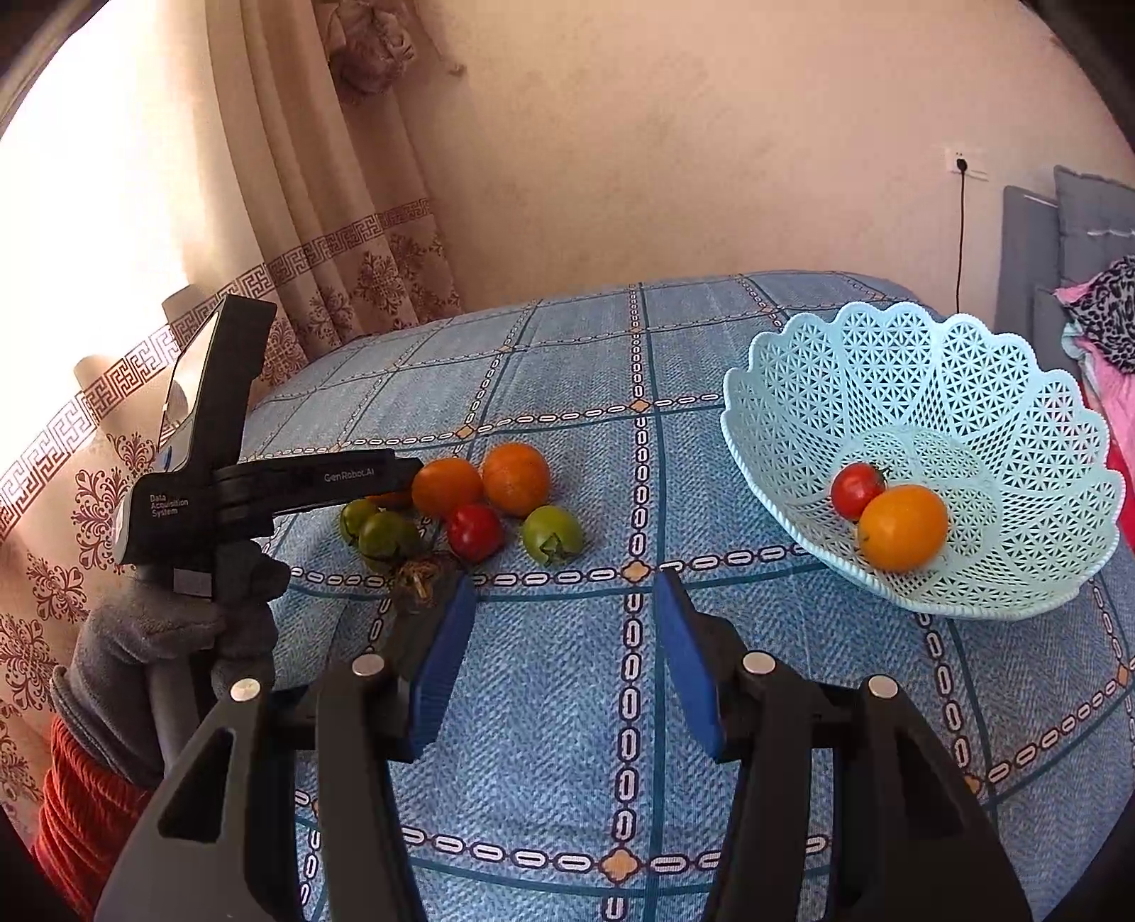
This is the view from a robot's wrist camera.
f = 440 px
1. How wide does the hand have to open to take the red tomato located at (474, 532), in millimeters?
30 millimeters
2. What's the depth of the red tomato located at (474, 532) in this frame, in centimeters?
21.5 centimeters
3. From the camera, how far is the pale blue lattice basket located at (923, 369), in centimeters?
20.3 centimeters
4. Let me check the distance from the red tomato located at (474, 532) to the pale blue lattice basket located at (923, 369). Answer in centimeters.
29.0 centimeters
